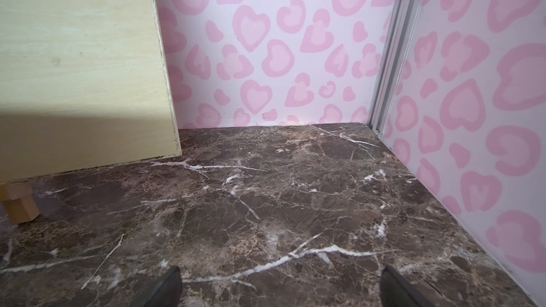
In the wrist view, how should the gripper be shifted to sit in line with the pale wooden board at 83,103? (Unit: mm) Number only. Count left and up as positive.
286, 4

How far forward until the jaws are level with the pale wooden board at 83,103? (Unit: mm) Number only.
220

